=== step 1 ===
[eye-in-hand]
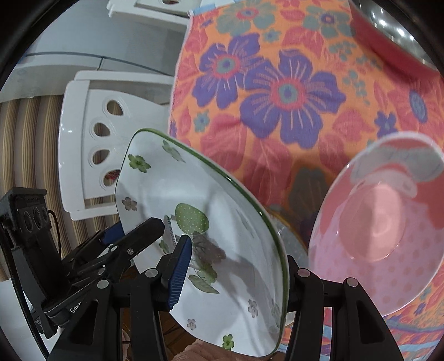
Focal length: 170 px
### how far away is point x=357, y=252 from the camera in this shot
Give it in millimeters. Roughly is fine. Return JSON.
{"value_mm": 131}

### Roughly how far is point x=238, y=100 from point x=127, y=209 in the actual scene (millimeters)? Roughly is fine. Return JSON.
{"value_mm": 169}

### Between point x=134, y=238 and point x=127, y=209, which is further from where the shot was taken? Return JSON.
{"value": "point x=127, y=209"}

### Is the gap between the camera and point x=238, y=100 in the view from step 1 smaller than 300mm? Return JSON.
{"value": true}

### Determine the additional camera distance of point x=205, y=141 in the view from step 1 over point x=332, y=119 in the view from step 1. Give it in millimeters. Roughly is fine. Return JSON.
{"value_mm": 81}

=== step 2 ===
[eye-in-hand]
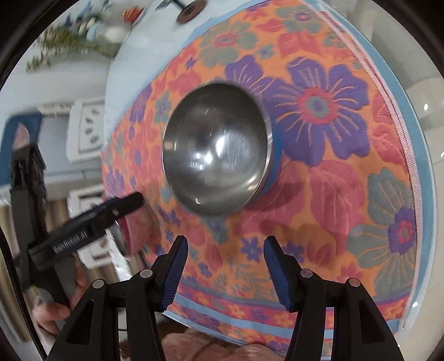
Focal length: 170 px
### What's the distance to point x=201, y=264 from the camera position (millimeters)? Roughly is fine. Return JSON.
{"value_mm": 250}

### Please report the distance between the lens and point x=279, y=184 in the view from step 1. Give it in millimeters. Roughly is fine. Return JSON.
{"value_mm": 168}

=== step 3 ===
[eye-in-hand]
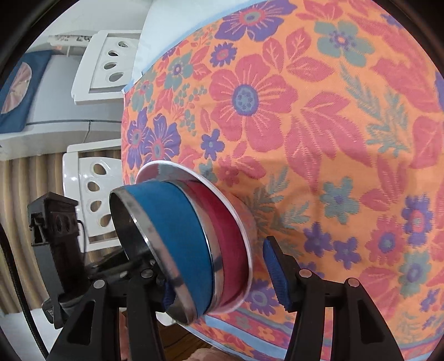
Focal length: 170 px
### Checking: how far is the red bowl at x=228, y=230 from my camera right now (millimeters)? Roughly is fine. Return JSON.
{"value_mm": 106}

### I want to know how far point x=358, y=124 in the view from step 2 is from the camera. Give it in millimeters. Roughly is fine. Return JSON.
{"value_mm": 108}

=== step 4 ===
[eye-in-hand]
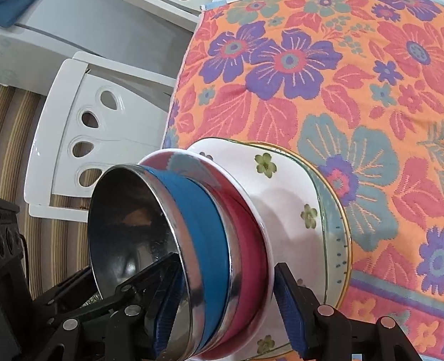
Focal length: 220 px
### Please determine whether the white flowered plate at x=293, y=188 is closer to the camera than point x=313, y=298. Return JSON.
{"value": false}

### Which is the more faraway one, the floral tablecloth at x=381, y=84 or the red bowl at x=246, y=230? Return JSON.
{"value": "floral tablecloth"}

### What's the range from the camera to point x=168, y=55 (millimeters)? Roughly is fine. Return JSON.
{"value_mm": 961}

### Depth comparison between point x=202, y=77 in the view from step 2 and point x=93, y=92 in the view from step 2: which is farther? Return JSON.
{"value": "point x=93, y=92 in the view from step 2"}

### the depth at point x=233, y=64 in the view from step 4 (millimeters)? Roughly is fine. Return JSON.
{"value_mm": 256}

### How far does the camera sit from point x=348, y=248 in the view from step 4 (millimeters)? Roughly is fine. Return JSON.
{"value_mm": 126}

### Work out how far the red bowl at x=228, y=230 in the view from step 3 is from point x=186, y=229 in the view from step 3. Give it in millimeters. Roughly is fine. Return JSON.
{"value_mm": 27}

